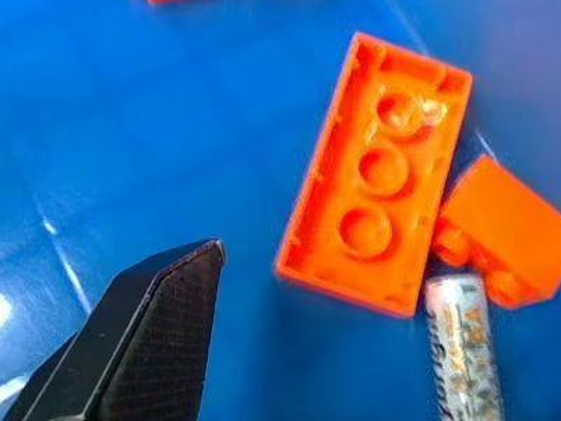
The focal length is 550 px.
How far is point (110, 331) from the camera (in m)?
0.067
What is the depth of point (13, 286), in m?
0.117
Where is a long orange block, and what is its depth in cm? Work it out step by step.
Position in the image: (371, 176)
Edges: (316, 154), (441, 196)
Size in pixels = sqrt((441 - 316)^2 + (196 - 154)^2) = 132 px
Real size: about 3.0 cm
Depth = focal length * real size / size in pixels = 550 * 3.0 / 132 = 12.5 cm
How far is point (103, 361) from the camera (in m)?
0.063
